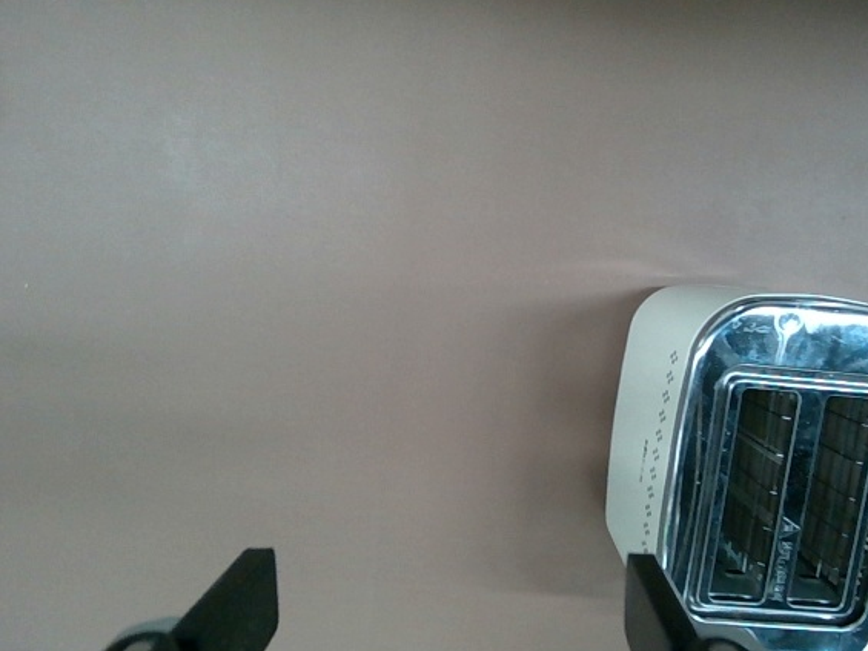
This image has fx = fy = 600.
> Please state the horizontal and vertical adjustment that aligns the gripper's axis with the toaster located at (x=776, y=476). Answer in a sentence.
Move the gripper 0.186 metres to the right and 0.042 metres down.
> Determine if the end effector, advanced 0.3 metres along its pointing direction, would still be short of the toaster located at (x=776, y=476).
No
